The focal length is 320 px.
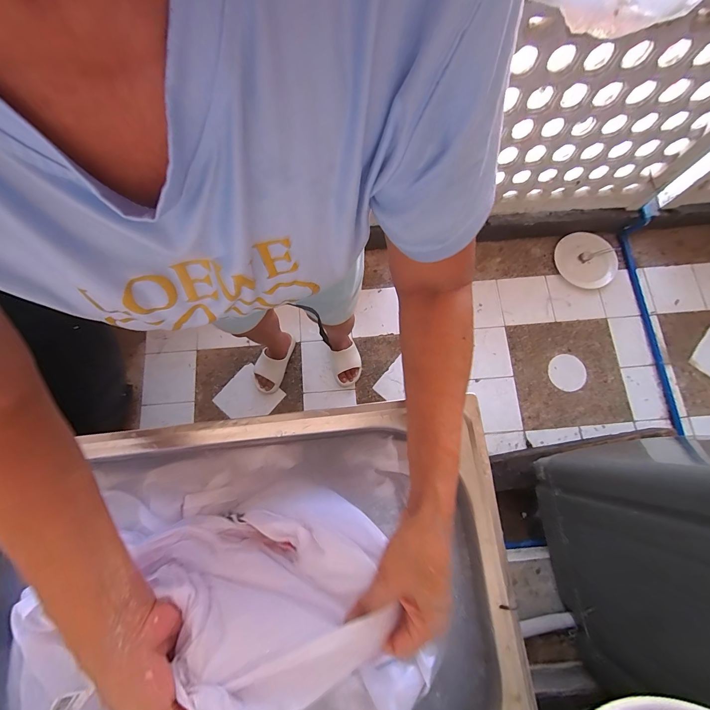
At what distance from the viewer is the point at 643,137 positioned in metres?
0.982

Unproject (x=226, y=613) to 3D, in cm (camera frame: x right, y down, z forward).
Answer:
(-11.7, 23.4, 29.4)

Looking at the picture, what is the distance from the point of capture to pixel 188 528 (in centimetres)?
36.5

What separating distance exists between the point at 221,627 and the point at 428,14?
423 millimetres

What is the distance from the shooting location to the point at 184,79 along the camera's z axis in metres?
0.125

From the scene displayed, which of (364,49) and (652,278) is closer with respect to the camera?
(364,49)

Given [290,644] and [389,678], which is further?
[389,678]

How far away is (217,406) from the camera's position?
1206mm

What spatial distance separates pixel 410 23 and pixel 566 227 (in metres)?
1.481

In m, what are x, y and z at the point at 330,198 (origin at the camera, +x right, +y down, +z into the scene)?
(-0.015, -0.094, 0.195)

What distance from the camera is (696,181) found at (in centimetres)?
113.4

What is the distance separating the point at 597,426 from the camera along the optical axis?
3.849ft

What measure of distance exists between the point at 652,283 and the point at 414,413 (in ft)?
5.121

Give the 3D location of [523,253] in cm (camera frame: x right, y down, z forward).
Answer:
(68.3, -41.1, 131.7)

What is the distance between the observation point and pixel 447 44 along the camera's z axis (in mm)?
125

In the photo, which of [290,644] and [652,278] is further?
[652,278]

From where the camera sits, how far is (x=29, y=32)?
10.5 cm

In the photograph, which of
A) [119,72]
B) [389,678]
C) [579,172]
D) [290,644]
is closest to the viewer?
[119,72]

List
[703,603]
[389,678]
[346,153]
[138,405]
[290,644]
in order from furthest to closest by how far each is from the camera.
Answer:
[138,405]
[703,603]
[389,678]
[290,644]
[346,153]

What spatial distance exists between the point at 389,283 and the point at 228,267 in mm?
1143

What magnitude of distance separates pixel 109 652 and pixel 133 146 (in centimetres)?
35.0

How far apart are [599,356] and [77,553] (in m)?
1.507

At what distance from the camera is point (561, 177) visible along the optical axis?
1.124m
